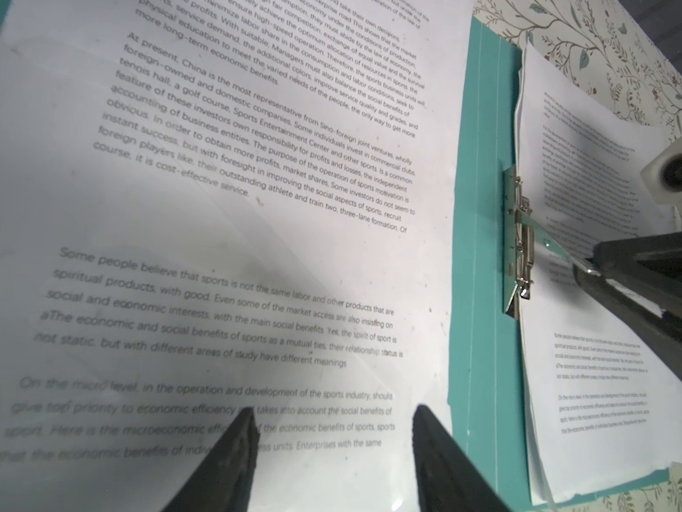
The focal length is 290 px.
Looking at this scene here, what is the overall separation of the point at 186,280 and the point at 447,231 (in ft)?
0.47

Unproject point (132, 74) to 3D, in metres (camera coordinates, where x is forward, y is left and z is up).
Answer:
(0.112, 0.082, 0.066)

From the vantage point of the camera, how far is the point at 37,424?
87 mm

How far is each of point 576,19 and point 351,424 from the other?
425 mm

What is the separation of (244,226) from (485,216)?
15.6cm

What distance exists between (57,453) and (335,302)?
0.11 meters

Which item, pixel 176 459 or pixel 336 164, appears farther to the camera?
pixel 336 164

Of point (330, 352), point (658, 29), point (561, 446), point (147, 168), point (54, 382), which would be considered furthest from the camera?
point (658, 29)

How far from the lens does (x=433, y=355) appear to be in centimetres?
16.0

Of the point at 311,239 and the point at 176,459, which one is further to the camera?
the point at 311,239

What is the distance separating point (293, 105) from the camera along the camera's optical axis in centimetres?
14.2

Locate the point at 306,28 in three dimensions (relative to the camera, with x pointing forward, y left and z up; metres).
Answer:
(0.152, 0.018, 0.111)

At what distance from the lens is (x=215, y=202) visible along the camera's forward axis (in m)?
0.12

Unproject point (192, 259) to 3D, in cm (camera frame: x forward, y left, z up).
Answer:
(11.3, 5.9, -0.1)

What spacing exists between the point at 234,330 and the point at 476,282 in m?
0.14

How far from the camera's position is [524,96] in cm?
23.2

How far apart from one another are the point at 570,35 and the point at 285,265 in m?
0.37

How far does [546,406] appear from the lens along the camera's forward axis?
0.647 ft

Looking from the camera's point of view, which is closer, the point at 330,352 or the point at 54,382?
the point at 54,382

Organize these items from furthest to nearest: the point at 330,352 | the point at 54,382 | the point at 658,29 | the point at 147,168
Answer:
the point at 658,29 > the point at 330,352 > the point at 147,168 > the point at 54,382

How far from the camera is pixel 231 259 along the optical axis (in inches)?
4.70

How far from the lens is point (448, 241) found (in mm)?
177

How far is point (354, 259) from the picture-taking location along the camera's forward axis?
0.15 meters
